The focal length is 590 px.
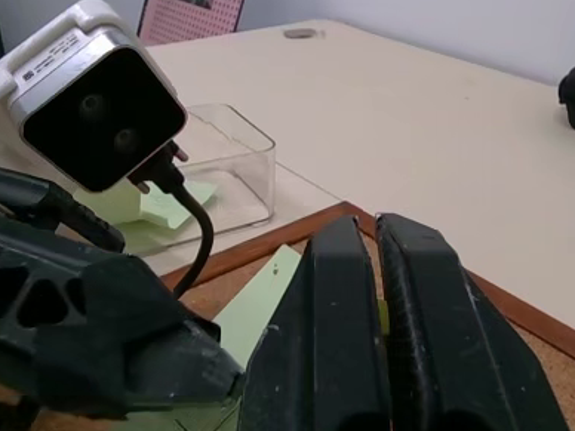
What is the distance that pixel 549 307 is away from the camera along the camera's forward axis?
0.32 metres

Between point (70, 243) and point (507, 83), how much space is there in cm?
64.3

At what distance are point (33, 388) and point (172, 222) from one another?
0.27m

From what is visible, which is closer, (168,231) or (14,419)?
(14,419)

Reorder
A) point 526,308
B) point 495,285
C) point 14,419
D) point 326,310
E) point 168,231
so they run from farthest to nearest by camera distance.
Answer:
point 168,231 > point 495,285 > point 526,308 > point 14,419 > point 326,310

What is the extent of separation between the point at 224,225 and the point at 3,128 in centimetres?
23.1

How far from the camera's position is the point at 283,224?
15.70 inches

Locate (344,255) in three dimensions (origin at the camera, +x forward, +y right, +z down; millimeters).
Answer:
(78, 8, 5)

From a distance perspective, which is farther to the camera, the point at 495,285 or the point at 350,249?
the point at 495,285

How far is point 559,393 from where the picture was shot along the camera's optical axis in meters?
0.26

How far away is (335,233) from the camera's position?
8.7cm

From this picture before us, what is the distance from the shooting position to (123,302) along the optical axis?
0.12 metres

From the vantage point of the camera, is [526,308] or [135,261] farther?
[526,308]

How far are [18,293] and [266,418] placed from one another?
8.1cm

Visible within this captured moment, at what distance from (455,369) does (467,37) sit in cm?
76.0

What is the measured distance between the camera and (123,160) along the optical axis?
0.590ft

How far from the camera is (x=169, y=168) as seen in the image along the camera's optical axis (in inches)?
7.92

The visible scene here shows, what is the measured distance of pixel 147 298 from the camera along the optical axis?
0.388 feet

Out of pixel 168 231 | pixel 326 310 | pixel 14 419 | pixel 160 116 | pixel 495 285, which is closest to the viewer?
pixel 326 310

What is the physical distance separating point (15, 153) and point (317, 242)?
0.13 metres

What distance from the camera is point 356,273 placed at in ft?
0.24

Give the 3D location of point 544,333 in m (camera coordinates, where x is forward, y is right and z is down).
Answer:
(0.287, 0.128, 0.059)

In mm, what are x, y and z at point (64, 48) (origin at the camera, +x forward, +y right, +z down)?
(163, -62, -47)
